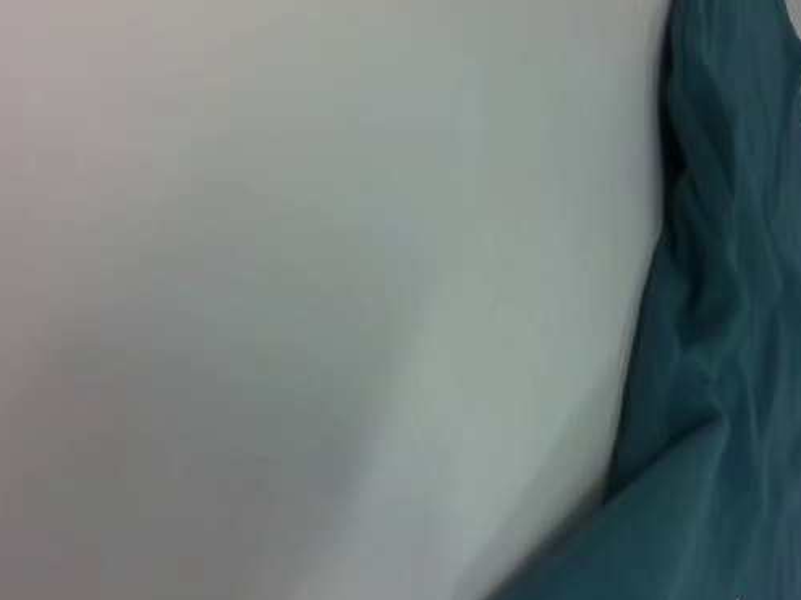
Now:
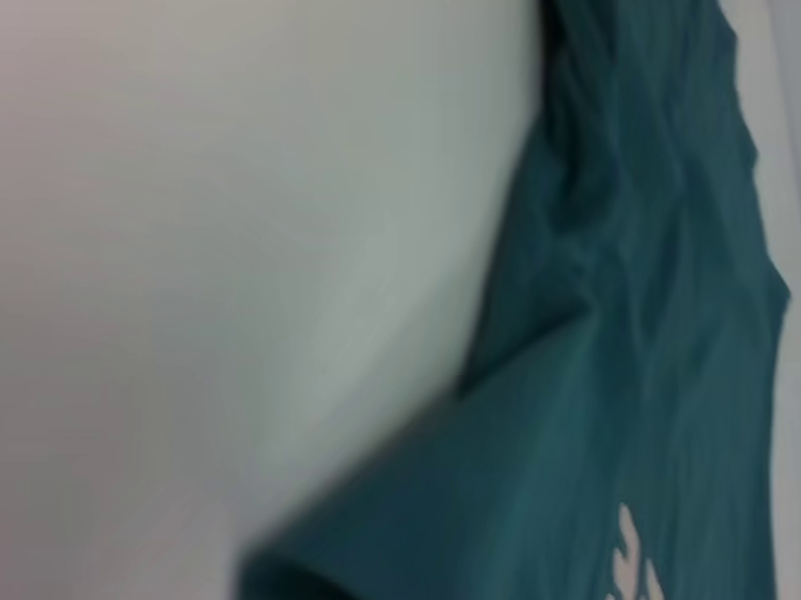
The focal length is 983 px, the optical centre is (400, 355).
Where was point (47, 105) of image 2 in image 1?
[342, 265]
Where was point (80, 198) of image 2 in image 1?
[360, 335]
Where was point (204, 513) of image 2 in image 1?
[433, 594]
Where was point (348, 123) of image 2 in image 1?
[525, 258]
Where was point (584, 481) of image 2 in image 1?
[708, 576]
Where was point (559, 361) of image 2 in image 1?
[697, 464]
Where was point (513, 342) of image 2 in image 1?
[653, 445]
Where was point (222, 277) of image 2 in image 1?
[444, 394]
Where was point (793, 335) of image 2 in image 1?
out of view
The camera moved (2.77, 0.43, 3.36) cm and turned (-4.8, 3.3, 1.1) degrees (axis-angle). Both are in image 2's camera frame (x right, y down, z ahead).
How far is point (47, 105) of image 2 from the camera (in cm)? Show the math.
Same point in image 1: (342, 265)
Lens distortion: small
Without the rotation = (342, 265) rotated by (4.8, -3.3, -1.1) degrees = (281, 182)
Disparity in x = 281 − 47 = 234 px
Pixels from centre = 281 − 400 = -119 px
Depth = (focal length × move right − pixels from centre × move ahead) ÷ disparity = (983 × 2.77 − (-119) × 3.36) ÷ 234 = (2722.91 − (-399.84)) ÷ 234 = 3122.75 ÷ 234 = 13.3 cm
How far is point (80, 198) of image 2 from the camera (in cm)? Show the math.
Same point in image 1: (360, 335)
Lens distortion: small
Without the rotation = (360, 335) rotated by (4.8, -3.3, -1.1) degrees = (302, 253)
Disparity in x = 302 − 80 = 222 px
Pixels from centre = 302 − 400 = -98 px
Depth = (focal length × move right − pixels from centre × move ahead) ÷ disparity = (983 × 2.77 − (-98) × 3.36) ÷ 222 = (2722.91 − (-329.28)) ÷ 222 = 3052.19 ÷ 222 = 13.7 cm
